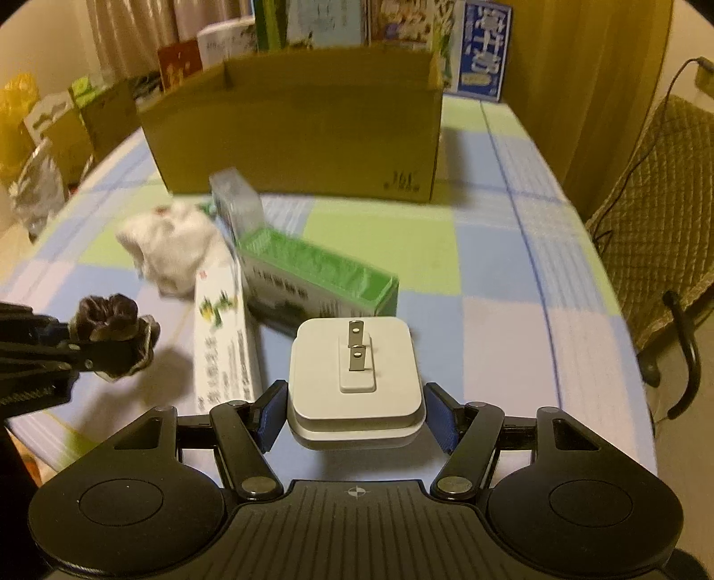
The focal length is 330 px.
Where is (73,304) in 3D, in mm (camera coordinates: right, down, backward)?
(-315, -5, -274)

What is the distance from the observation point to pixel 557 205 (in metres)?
0.35

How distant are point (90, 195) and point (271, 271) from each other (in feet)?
1.59

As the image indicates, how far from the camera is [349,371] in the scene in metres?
0.13

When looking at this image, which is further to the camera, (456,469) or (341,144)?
(341,144)

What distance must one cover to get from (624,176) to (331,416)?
0.94 meters

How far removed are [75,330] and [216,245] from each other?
15.7 cm

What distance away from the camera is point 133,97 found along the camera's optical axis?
1.05 m

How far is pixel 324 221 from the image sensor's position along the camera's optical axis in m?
0.33

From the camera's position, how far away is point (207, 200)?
0.37 m

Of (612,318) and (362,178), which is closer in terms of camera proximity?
(612,318)

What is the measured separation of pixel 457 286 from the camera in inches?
10.76

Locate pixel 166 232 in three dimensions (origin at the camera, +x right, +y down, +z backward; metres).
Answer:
(-0.162, -0.066, -0.249)

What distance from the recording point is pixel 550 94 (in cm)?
58.4

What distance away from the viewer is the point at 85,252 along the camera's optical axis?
32.7cm

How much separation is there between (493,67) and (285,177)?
1.671 ft

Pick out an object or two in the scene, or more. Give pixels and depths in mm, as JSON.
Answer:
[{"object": "white plug adapter", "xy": [355, 357], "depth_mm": 132}]

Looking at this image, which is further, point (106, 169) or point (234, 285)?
point (106, 169)
